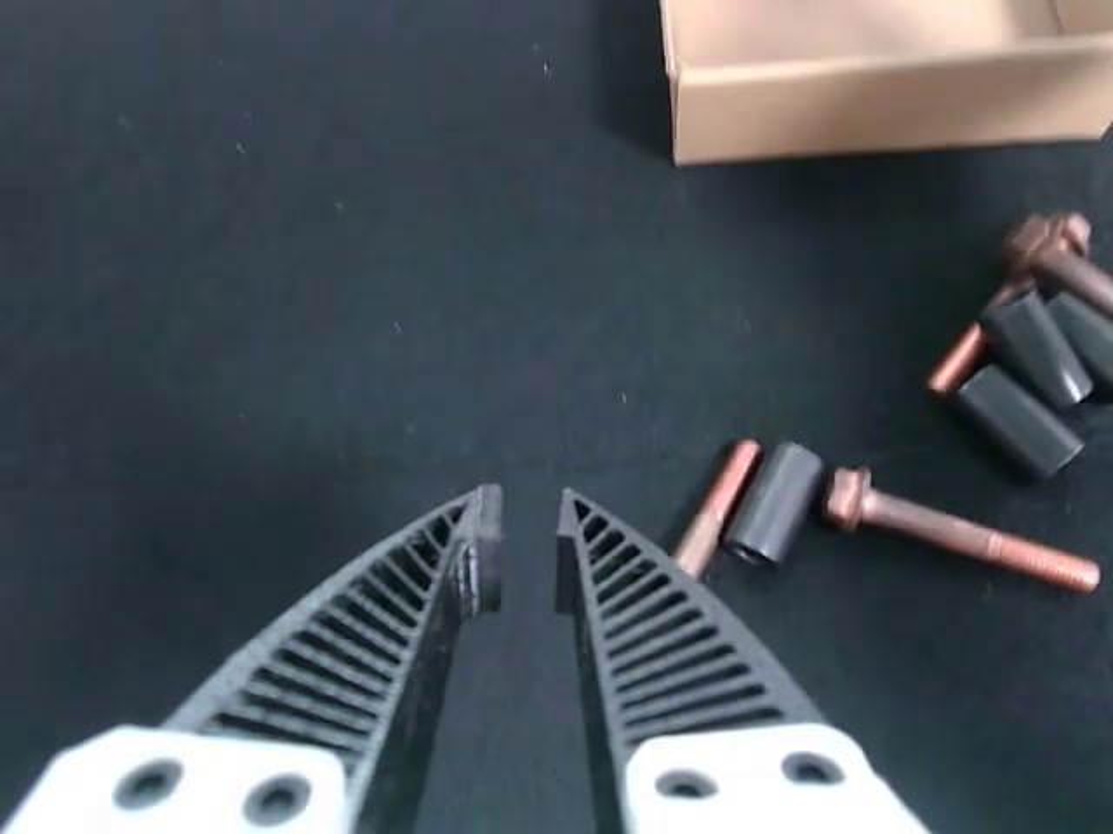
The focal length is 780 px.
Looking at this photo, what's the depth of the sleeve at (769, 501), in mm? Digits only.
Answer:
224
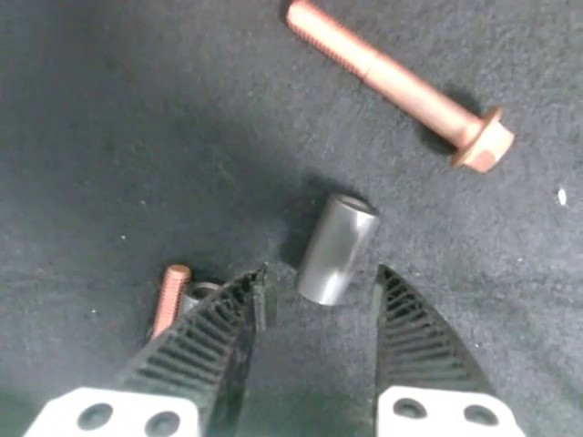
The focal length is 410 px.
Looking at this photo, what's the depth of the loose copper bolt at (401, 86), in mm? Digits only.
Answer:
117
